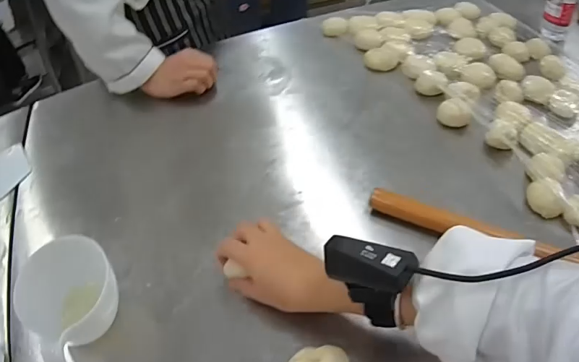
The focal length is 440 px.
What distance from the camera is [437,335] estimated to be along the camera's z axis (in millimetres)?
300

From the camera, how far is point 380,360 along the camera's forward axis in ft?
1.28

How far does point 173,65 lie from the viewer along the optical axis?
693 millimetres

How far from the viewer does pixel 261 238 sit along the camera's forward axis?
45.0cm

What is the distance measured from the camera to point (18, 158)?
653mm

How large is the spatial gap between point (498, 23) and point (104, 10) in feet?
2.37

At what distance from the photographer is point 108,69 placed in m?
0.66

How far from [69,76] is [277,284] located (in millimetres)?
1958

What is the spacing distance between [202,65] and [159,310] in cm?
40.8

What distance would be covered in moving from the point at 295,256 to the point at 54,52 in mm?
2153

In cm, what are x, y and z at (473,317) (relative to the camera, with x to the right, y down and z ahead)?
(12.9, 10.0, 28.6)

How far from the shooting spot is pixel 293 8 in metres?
1.89

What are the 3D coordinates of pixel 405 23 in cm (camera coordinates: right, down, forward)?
(22.4, -30.9, 80.7)

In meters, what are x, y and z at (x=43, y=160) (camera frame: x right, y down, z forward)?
(-0.403, -0.026, 0.643)

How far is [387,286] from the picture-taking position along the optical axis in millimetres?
316

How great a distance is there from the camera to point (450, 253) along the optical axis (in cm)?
31.5
